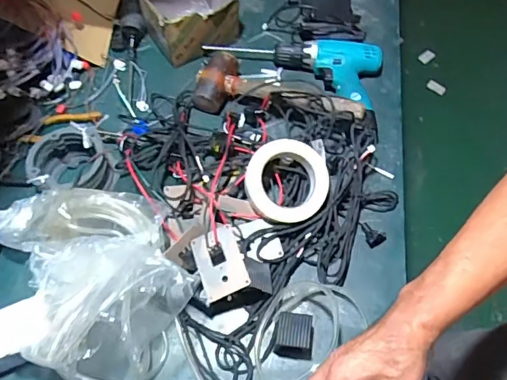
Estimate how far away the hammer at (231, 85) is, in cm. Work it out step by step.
Edge pixels: (192, 100), (364, 105)
Actual span across the line of sight: about 27.8 cm
Apparent span = sqrt((364 - 192)^2 + (105 - 100)^2) = 172 px
Focal length: about 480 px
Distance = focal length * actual span / apparent span = 480 * 27.8 / 172 = 77.6 cm
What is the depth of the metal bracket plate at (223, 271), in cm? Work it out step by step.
Edge pixels: (210, 231), (229, 296)
Actual span across the line of sight: about 8.9 cm
Apparent span = sqrt((229 - 210)^2 + (296 - 231)^2) = 68 px
Distance = focal length * actual span / apparent span = 480 * 8.9 / 68 = 62.8 cm
